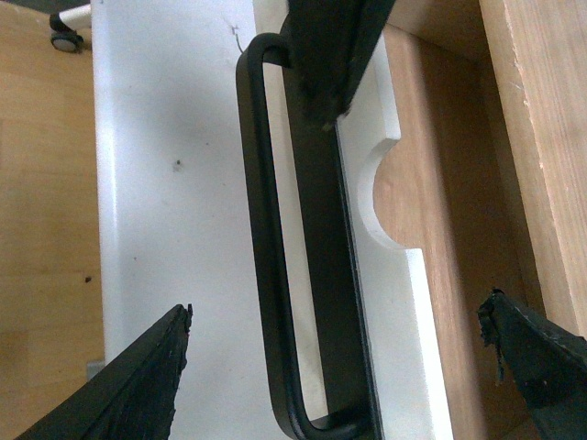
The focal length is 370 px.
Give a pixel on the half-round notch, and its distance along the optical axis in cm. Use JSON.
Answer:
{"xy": [385, 196], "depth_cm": 22.6}

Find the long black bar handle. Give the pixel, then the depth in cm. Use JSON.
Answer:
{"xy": [264, 248], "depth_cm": 13.8}

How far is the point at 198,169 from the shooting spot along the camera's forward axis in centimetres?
30.3

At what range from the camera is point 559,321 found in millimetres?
157

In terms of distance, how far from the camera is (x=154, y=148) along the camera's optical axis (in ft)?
0.938

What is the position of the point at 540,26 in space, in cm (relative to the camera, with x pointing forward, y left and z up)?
(20.5, -14.0, 11.3)

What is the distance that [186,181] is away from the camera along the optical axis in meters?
0.295

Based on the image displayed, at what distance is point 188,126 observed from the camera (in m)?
0.307

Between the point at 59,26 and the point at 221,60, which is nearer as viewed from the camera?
the point at 221,60

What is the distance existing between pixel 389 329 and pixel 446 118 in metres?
0.212

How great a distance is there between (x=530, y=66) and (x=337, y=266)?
5.76 inches

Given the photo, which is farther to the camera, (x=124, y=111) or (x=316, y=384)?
(x=124, y=111)

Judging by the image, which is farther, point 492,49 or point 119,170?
point 119,170

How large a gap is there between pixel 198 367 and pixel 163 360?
203 mm

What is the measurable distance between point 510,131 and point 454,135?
115 mm

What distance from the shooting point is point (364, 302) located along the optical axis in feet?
0.438

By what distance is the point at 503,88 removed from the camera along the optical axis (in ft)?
0.576

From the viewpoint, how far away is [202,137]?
1.024 ft

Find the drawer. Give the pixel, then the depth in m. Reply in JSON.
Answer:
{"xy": [184, 183], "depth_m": 0.293}

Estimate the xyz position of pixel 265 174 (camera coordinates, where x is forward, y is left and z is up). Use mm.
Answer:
(140, 11, 19)
